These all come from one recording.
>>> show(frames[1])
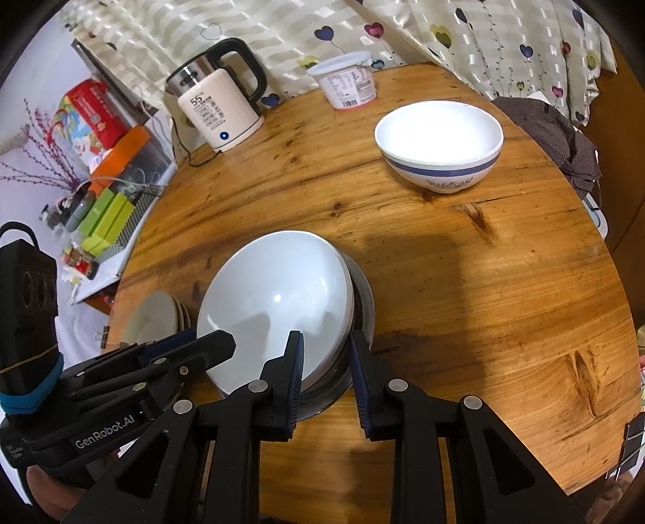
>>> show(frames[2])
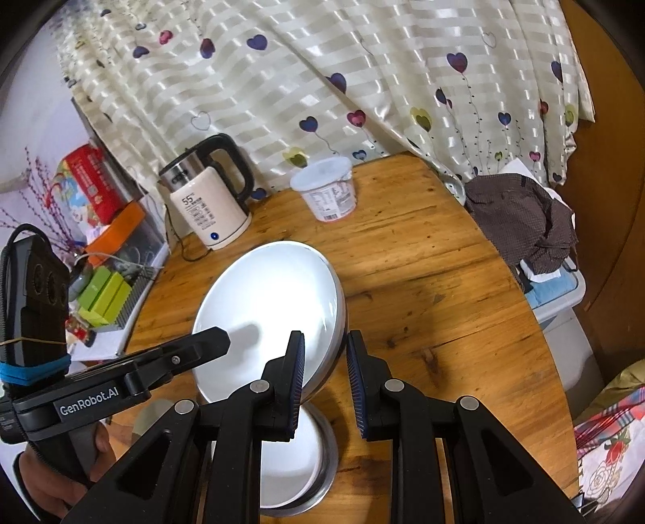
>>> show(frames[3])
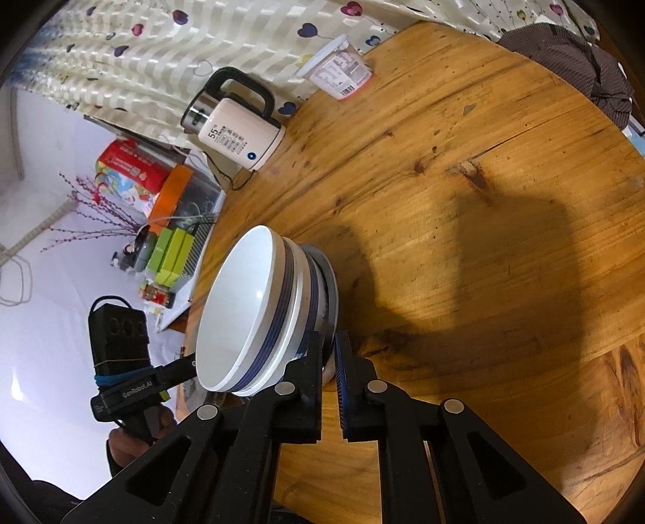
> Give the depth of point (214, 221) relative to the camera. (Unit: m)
0.769
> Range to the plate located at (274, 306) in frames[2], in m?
0.179
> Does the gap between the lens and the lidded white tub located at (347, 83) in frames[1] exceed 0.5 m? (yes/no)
no
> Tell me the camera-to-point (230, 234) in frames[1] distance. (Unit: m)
0.300
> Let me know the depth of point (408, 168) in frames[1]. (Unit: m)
0.162
